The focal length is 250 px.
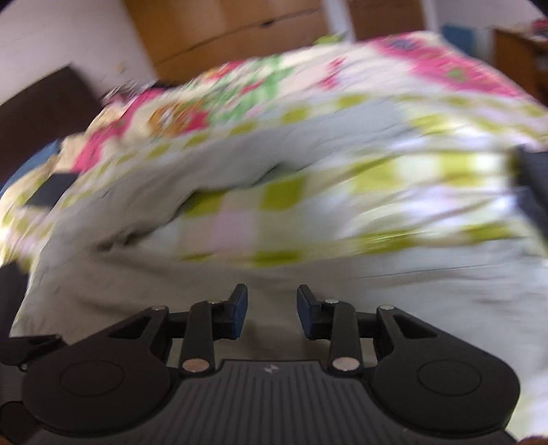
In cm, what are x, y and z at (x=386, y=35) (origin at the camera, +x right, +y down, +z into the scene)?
(124.5, -207.3, 190.9)

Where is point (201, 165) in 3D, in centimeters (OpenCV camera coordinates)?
(-11.7, -11.1, 42.0)

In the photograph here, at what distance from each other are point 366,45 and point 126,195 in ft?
3.06

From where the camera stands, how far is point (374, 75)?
20.08 inches

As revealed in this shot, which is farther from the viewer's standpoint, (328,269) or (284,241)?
(284,241)

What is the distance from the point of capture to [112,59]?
1.45 metres

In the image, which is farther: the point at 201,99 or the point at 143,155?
the point at 201,99

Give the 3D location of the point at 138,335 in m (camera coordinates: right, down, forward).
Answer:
(-0.044, 0.035, 0.072)

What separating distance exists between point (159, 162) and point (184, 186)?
18.2 centimetres

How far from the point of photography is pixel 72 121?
1.05 meters

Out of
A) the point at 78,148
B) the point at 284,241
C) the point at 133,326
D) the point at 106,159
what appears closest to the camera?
the point at 133,326

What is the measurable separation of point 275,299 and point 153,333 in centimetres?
15.6

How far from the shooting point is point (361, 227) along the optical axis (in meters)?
0.24

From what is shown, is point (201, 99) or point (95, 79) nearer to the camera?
point (201, 99)

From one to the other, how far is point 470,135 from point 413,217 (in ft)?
0.66

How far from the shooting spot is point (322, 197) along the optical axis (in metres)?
0.28

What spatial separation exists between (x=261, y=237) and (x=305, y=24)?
2.20 metres

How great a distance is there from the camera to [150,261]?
0.28 meters

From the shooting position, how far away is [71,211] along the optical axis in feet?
1.66

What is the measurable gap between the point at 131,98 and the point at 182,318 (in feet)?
5.51

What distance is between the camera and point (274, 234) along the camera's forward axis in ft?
0.89

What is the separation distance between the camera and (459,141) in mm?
266

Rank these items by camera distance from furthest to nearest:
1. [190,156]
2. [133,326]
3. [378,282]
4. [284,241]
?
[190,156] → [284,241] → [378,282] → [133,326]
